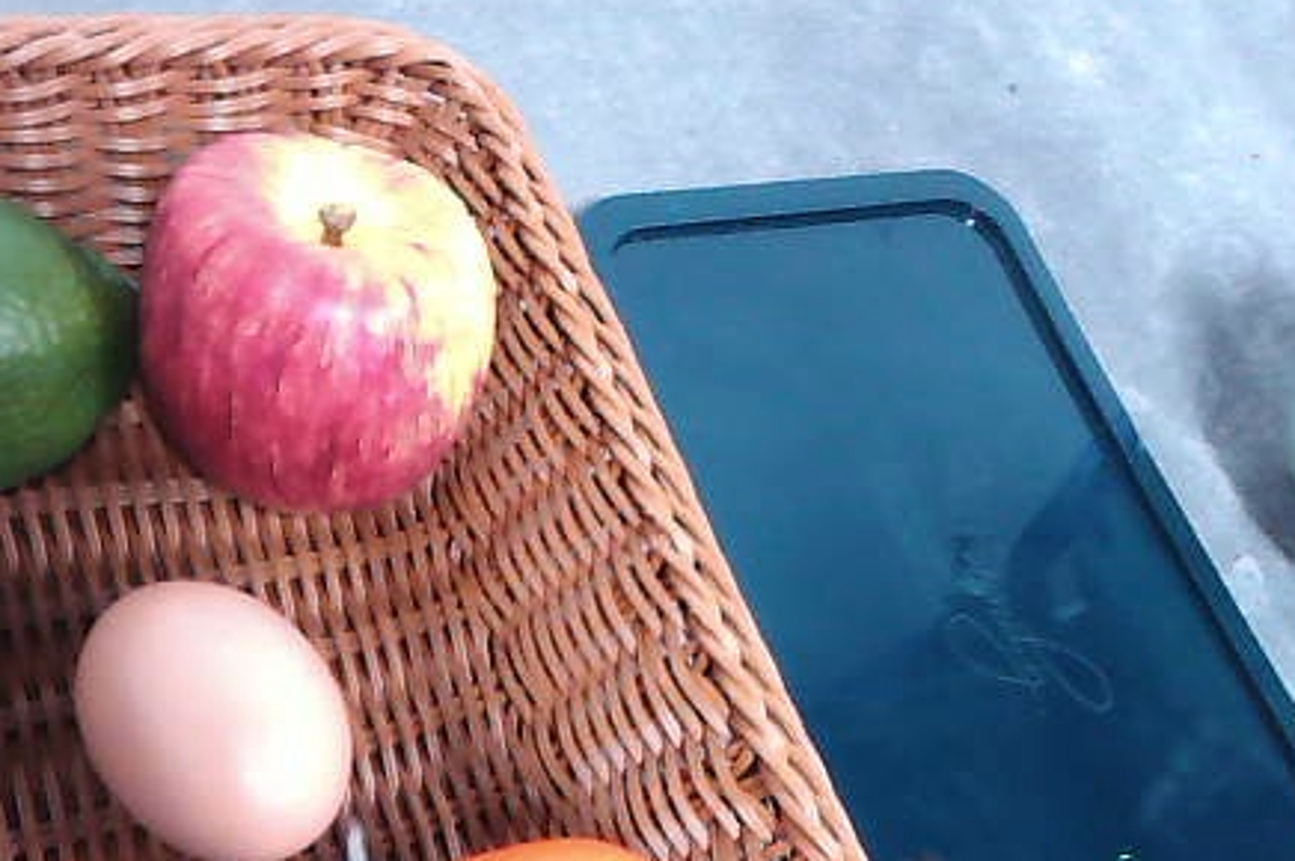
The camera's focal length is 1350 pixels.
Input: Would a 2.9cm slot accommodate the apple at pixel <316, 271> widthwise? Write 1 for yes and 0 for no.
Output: 0
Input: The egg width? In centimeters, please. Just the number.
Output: 6
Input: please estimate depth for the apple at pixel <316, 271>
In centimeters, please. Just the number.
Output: 25
